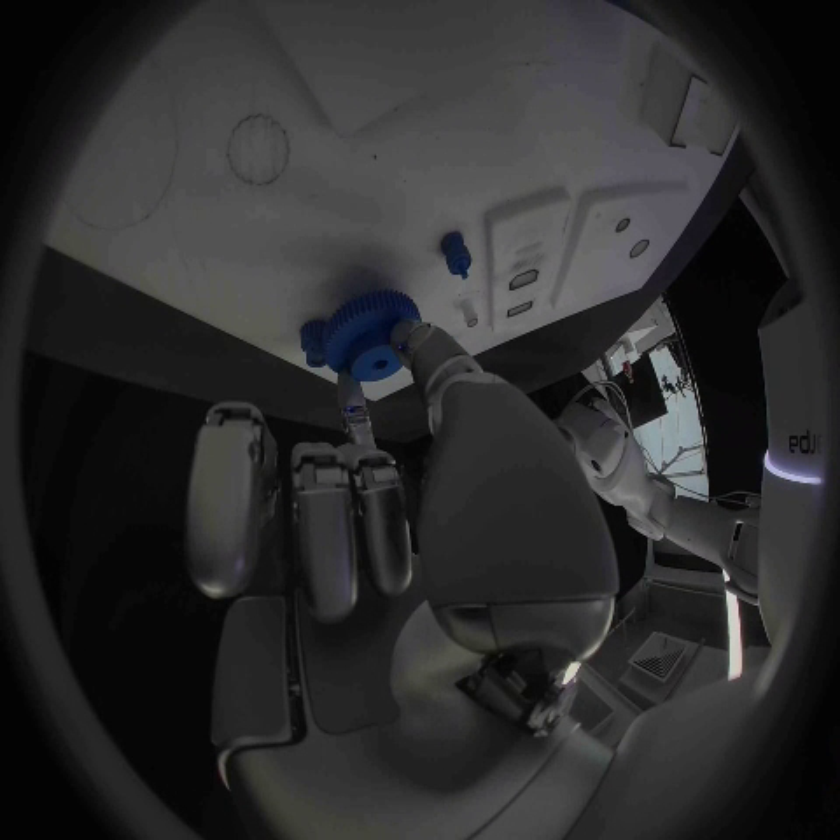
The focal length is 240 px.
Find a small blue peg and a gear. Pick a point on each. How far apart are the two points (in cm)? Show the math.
Small blue peg: pixel (455, 258), depth ≈ 11.3 cm
Gear: pixel (359, 335), depth ≈ 13.3 cm
Difference in the image plane ≈ 6.2 cm
Depth difference = 13.3 - 11.3 = 2.0 cm
Straight-line distance = sqrt(difference in the image plane^2 + depth difference^2) = sqrt(6.2^2 + 2.0^2) = 6.5 cm
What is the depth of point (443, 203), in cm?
9.6
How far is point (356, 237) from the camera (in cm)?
9.9
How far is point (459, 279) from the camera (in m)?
0.15
